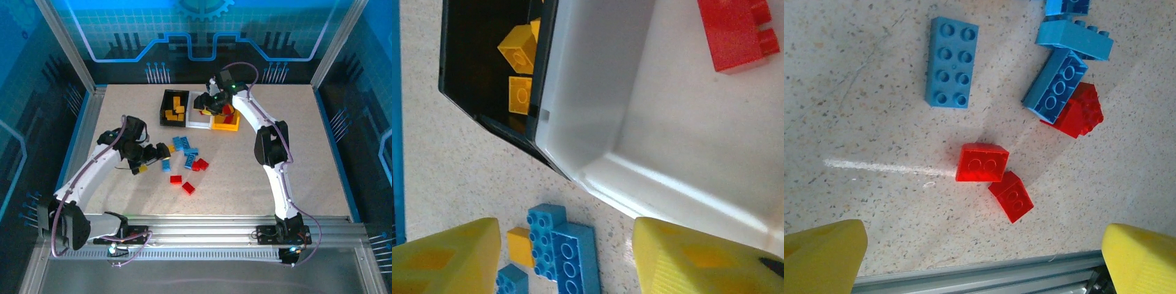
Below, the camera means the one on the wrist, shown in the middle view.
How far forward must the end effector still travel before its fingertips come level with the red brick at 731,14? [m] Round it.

0.08 m

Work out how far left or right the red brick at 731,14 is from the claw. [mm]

right: 85 mm

